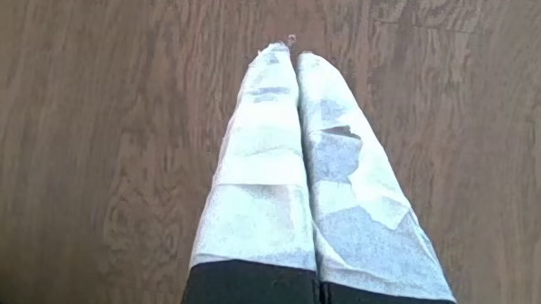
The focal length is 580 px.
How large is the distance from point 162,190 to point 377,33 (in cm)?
29.0

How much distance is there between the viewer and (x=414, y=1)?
0.65 m

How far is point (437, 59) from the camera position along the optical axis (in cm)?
64.5

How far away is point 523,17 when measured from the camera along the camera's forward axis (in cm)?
65.3

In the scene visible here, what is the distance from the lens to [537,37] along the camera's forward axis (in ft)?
2.14

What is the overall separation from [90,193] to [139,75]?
0.447ft

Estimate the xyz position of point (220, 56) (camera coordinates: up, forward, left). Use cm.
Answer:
(10.5, 63.0, 5.5)

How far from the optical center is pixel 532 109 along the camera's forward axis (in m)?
0.65

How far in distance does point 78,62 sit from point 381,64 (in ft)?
1.09

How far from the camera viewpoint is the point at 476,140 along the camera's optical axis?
644 mm

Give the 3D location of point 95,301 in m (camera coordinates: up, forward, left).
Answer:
(-0.154, 0.609, 0.181)

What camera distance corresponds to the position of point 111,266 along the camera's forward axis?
61.2cm

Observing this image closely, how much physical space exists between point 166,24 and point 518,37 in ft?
1.29

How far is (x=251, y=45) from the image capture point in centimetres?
63.3

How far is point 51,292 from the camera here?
1.989 ft

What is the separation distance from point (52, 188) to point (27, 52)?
0.15 metres

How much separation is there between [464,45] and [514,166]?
0.14m

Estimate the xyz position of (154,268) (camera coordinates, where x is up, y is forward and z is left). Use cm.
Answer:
(-12.0, 61.4, 12.1)
